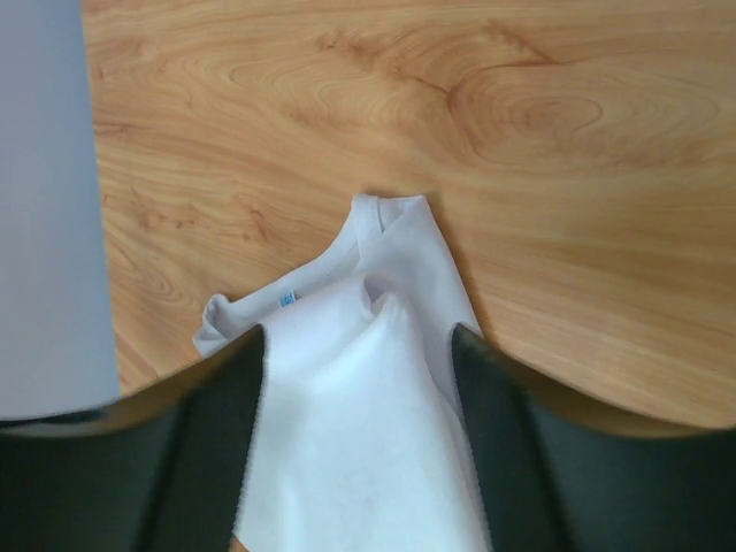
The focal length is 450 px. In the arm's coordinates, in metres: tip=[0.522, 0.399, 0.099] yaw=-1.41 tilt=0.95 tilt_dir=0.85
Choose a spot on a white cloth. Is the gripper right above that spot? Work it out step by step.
White cloth: at (361, 466)
Where the gripper would land: (462, 298)
Error right in the picture ≈ -0.046 m
Error up in the picture ≈ -0.095 m
Picture right, in the arm's axes = (cos(yaw), sin(yaw)) = (cos(-1.41), sin(-1.41)) = (0.160, -0.987)
Picture up, in the arm's axes = (-sin(yaw), cos(yaw)) = (0.987, 0.160)
Move = error right * picture right + error up * picture up = -0.046 * (0.160, -0.987) + (-0.095) * (0.987, 0.160) = (-0.101, 0.030) m
Target = tip + move = (0.522, 0.399) + (-0.101, 0.030) = (0.421, 0.429) m
Length of the move = sqrt((-0.101)^2 + 0.030^2) = 0.105 m
Lined up (within 0.02 m)? 0.105 >= 0.02, so no
